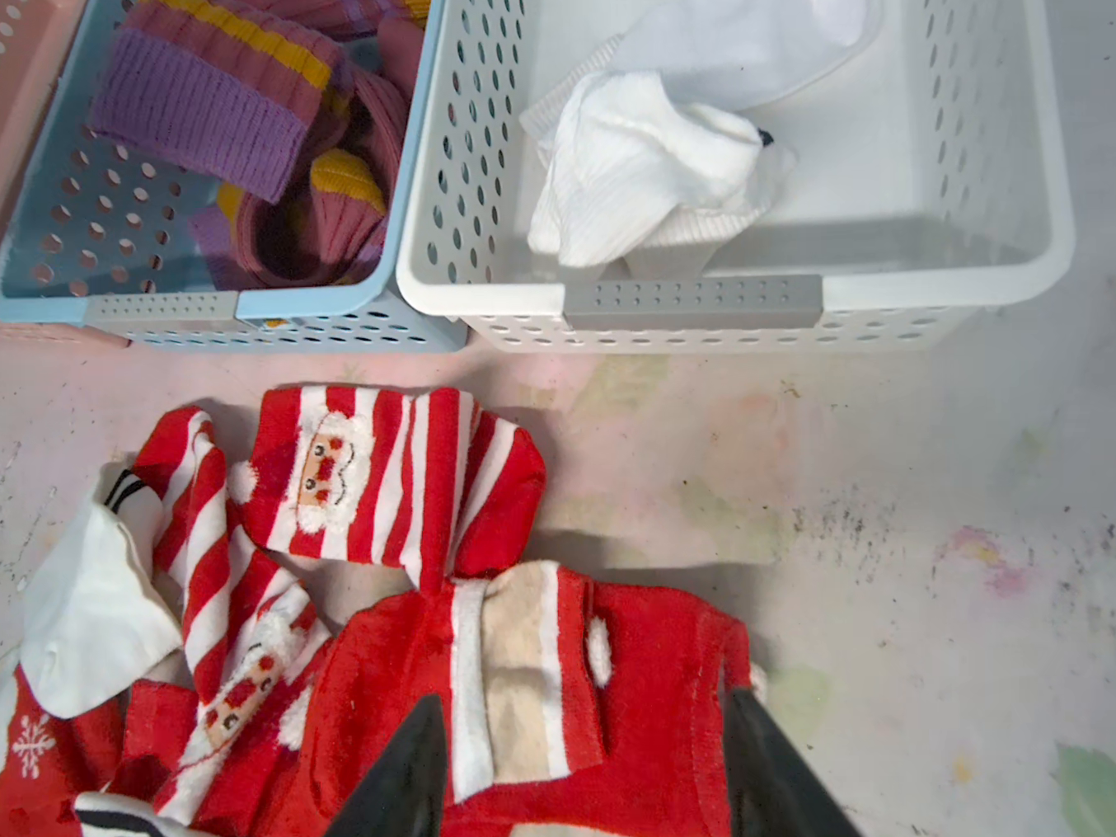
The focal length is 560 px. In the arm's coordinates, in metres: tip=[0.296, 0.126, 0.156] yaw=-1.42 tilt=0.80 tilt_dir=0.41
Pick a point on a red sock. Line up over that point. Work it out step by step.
Red sock: at (627, 683)
Where the gripper would land: (658, 641)
Error right in the picture ≈ -0.013 m
Error up in the picture ≈ -0.015 m
Picture right, in the arm's axes = (cos(yaw), sin(yaw)) = (cos(-1.42), sin(-1.42)) = (0.150, -0.989)
Picture up, in the arm's axes = (-sin(yaw), cos(yaw)) = (0.989, 0.150)
Move = error right × picture right + error up × picture up = -0.013 × (0.150, -0.989) + (-0.015) × (0.989, 0.150) = (-0.017, 0.011) m
Goal = tip + move = (0.296, 0.126) + (-0.017, 0.011) = (0.279, 0.137) m
Length of the move = √((-0.017)² + 0.011²) = 0.02025 m
Lined up to begin with (within 0.02 m)? 0.02025 ≥ 0.02, so no
